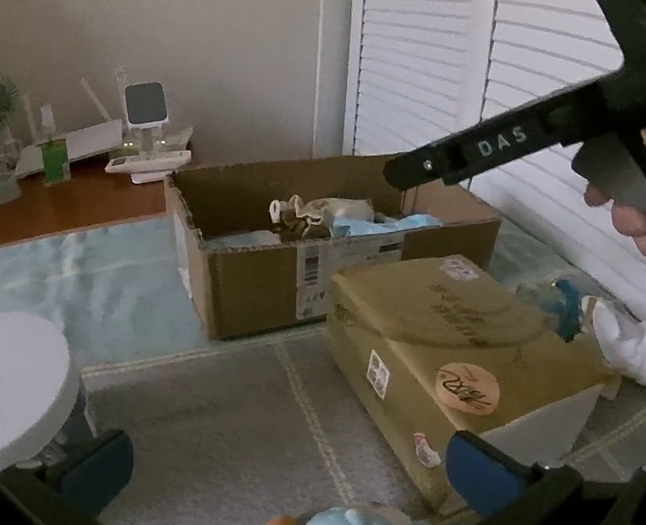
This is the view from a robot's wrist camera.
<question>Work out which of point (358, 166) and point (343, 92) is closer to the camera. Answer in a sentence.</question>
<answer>From the camera's viewpoint, the closer of point (358, 166) and point (343, 92) is point (358, 166).</answer>
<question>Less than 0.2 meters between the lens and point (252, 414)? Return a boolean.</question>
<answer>false</answer>
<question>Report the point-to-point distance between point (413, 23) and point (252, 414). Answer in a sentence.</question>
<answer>The distance of point (413, 23) from point (252, 414) is about 0.689 meters.</answer>
